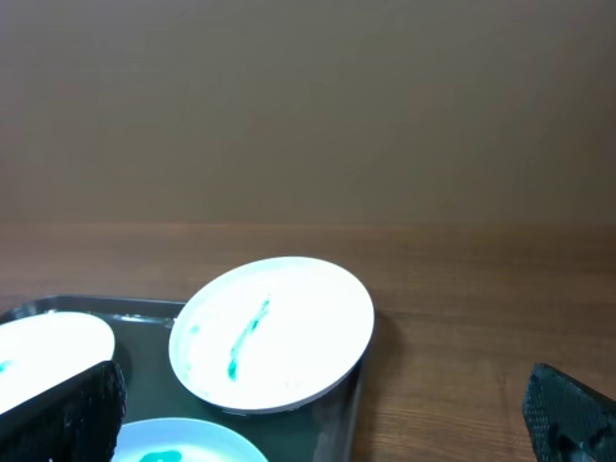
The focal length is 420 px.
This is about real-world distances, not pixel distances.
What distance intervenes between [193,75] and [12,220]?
471 mm

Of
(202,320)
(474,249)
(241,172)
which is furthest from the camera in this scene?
(241,172)

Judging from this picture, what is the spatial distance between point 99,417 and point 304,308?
0.323 metres

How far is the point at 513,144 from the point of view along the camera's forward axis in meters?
0.526

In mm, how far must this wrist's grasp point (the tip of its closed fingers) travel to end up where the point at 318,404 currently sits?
248

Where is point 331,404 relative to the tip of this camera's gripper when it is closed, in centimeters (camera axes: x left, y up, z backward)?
(-1.5, -10.0, -22.6)

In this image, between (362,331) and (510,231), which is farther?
(510,231)

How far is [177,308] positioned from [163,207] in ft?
0.944

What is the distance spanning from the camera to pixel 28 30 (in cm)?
60.6

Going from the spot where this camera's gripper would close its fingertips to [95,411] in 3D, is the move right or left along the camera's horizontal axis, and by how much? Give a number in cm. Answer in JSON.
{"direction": "left", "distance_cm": 4.6}

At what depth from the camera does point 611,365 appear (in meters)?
0.329

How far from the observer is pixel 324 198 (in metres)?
0.620

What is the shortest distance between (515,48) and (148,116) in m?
0.505

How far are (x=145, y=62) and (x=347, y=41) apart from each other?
285 millimetres

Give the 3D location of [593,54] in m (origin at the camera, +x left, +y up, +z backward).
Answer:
(-0.331, 0.205, -0.464)

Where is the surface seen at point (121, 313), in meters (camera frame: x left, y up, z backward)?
(0.205, -0.091, -0.465)

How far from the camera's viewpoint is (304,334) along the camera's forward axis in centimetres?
38.0

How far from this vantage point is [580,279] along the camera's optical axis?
17.47 inches

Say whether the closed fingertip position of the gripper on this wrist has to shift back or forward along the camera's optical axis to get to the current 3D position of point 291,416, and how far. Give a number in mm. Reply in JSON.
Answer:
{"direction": "forward", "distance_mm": 221}

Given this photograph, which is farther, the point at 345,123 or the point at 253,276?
the point at 345,123

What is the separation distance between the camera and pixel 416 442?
11.27 inches

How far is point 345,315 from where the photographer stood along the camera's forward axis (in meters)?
0.384

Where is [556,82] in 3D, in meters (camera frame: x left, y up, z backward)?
(-0.299, 0.179, -0.485)

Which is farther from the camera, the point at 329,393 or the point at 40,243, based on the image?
the point at 40,243

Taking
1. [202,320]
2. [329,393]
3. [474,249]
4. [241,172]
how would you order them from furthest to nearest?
[241,172]
[474,249]
[202,320]
[329,393]

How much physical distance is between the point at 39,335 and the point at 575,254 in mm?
601

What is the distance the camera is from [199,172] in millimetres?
647
